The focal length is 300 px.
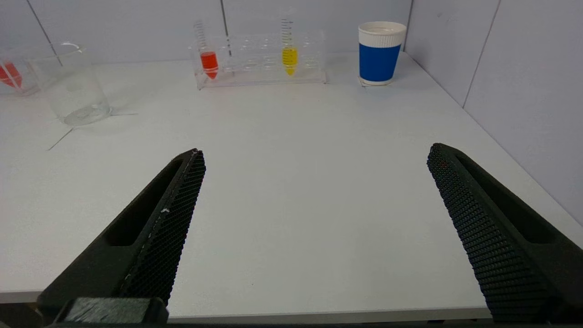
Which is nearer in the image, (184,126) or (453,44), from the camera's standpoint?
(184,126)

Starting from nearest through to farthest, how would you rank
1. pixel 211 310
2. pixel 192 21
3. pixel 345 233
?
pixel 211 310 → pixel 345 233 → pixel 192 21

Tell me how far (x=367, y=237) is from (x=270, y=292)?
3.83 inches

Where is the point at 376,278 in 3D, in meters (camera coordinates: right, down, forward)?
(0.065, 0.087, 0.231)

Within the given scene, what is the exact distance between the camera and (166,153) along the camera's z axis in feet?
1.253

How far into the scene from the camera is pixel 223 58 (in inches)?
25.92

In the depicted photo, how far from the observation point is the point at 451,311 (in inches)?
8.26

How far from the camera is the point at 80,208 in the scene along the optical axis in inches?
12.15

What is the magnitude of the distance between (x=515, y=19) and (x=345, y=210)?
0.299 m

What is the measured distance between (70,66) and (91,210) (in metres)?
0.234

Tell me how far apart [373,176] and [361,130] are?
3.92 inches

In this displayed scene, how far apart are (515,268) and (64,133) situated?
0.543 metres

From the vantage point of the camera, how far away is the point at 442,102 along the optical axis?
46.6 cm

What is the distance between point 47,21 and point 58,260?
2.079ft

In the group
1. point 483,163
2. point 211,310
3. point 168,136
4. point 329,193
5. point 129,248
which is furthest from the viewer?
point 168,136

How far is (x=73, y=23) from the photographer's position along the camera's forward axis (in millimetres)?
636

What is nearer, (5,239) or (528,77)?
(5,239)

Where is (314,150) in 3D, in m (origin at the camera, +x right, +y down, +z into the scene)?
(0.026, -0.022, 0.374)

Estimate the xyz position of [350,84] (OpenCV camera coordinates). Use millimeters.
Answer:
(101, -151, 534)

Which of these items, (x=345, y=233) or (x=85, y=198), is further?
(x=85, y=198)

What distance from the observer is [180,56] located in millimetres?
681

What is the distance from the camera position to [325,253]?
253mm

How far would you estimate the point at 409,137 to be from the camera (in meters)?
0.389
